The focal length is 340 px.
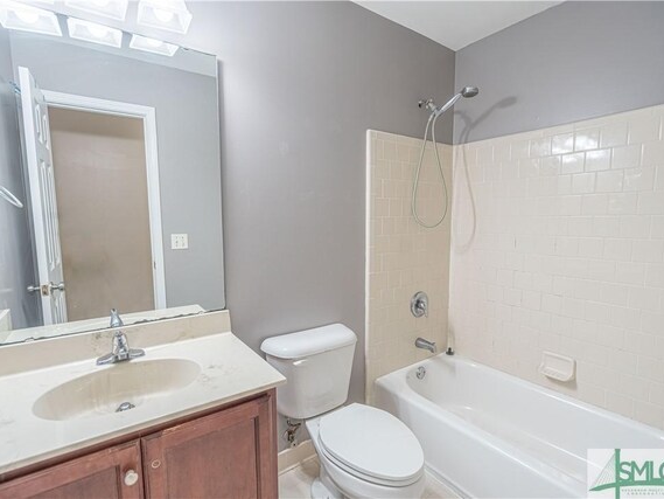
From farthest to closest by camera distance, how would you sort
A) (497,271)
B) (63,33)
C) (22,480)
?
(497,271) → (63,33) → (22,480)

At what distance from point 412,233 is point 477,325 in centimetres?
78

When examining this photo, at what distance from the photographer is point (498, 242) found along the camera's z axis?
6.97 ft

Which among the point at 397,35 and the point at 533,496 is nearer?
the point at 533,496

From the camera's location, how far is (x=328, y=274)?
6.00 feet

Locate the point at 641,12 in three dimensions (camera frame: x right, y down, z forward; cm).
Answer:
(141, -108, 155)

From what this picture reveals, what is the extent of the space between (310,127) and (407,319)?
129 centimetres

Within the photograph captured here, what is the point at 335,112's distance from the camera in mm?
1771

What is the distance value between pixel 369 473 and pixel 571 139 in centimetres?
186

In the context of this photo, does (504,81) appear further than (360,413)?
Yes

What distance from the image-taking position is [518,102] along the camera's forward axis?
199 cm

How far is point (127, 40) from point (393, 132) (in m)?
1.34

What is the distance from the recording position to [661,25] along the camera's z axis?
150 centimetres

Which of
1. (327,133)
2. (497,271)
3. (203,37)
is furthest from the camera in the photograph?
(497,271)

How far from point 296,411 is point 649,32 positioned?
2.36m

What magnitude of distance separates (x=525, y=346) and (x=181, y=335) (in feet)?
6.17

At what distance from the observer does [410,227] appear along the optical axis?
6.94ft

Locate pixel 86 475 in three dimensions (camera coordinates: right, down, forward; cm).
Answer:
(-58, 53, 81)

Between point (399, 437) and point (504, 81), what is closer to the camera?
point (399, 437)

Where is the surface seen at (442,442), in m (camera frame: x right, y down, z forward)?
(0.55, 0.95, 1.68)

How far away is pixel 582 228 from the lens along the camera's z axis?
1.76m

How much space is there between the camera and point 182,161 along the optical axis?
142 centimetres

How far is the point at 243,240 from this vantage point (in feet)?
5.08
